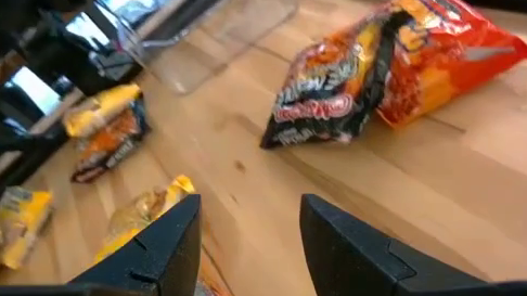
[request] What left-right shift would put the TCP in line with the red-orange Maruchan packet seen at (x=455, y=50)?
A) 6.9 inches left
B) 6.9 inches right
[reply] B) 6.9 inches right
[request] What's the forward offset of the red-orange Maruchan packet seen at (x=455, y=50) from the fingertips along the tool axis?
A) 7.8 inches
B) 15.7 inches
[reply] A) 7.8 inches
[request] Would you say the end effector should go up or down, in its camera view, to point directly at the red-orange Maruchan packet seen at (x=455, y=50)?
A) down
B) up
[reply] B) up
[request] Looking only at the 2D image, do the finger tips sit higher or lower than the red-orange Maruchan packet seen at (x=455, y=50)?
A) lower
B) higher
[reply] A) lower
